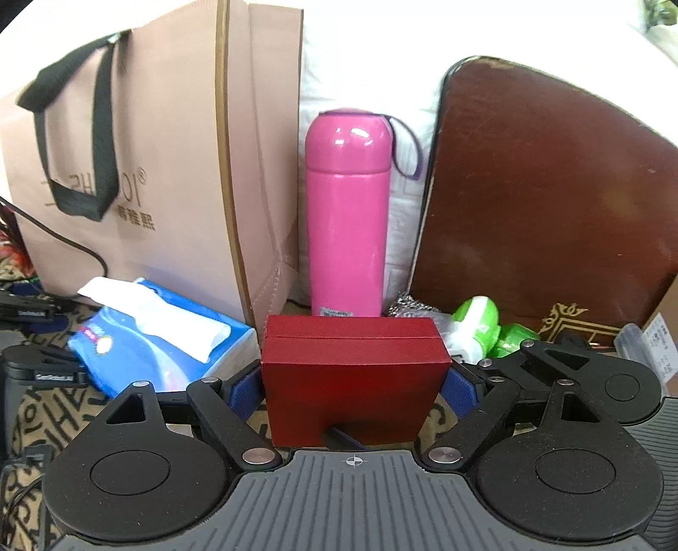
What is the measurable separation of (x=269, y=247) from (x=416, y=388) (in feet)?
0.505

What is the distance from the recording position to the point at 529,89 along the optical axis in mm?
176

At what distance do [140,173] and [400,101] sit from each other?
19.9 cm

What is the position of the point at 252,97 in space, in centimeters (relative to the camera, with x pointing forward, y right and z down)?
(15.8, -5.9, -11.3)

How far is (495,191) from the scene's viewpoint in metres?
0.233

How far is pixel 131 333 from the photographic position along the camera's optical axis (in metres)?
0.182

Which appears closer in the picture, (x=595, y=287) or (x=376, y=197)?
(x=376, y=197)

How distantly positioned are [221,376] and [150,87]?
188mm

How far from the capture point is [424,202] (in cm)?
25.5

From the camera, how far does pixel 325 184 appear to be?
208mm

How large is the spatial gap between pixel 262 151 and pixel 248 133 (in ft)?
0.085

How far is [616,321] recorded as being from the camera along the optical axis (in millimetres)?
277

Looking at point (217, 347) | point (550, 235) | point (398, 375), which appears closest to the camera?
point (398, 375)

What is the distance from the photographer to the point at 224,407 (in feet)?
0.264

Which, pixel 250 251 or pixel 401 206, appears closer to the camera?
pixel 250 251

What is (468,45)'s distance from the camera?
0.176 meters

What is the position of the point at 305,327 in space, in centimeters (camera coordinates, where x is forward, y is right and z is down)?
(13.4, -2.0, 1.8)

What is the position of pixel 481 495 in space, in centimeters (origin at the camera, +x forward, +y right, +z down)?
(4.8, 2.5, 4.0)

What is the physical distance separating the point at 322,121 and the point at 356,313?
0.499 ft

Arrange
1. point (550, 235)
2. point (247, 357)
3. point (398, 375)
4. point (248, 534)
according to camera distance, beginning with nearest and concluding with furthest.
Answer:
point (248, 534), point (398, 375), point (247, 357), point (550, 235)

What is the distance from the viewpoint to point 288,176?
23.9 cm

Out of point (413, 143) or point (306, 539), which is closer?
point (306, 539)

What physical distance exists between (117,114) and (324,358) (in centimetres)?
21.0
